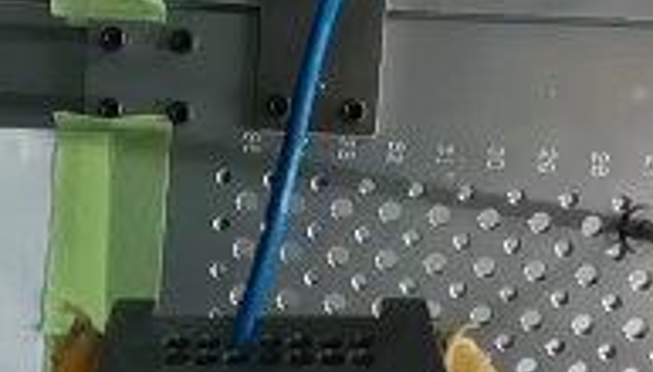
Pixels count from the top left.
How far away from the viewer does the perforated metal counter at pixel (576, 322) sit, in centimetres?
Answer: Depth: 42.2 cm.
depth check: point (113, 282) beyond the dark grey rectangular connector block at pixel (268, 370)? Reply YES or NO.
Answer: YES
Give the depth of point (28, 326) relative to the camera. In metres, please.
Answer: Approximately 0.433 m.
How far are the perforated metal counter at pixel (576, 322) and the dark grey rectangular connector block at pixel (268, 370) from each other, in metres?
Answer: Somewhere around 0.322 m.
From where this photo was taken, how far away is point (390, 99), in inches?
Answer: That's 16.6 in.
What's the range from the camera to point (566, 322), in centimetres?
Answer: 41.9 cm or so.
